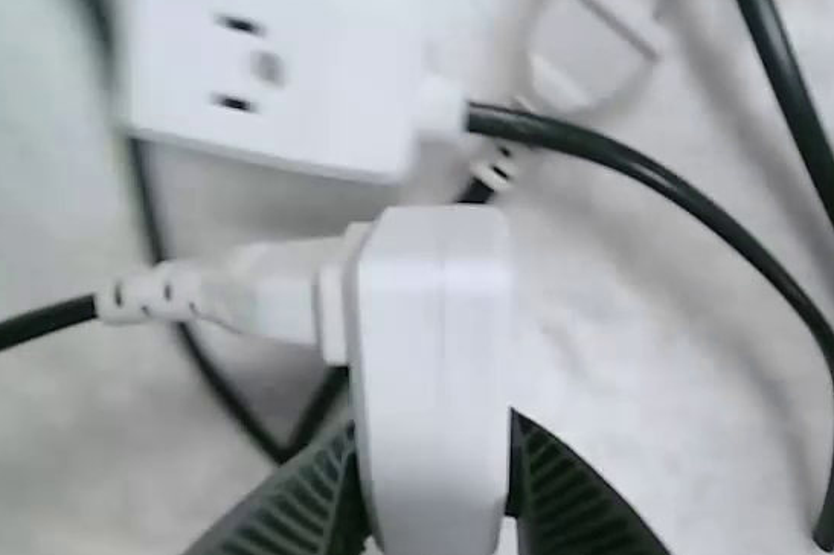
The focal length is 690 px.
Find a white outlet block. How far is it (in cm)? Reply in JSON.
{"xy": [259, 58], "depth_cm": 11.6}
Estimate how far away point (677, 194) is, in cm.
12.0
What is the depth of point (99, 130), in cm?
14.0
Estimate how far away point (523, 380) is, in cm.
14.8
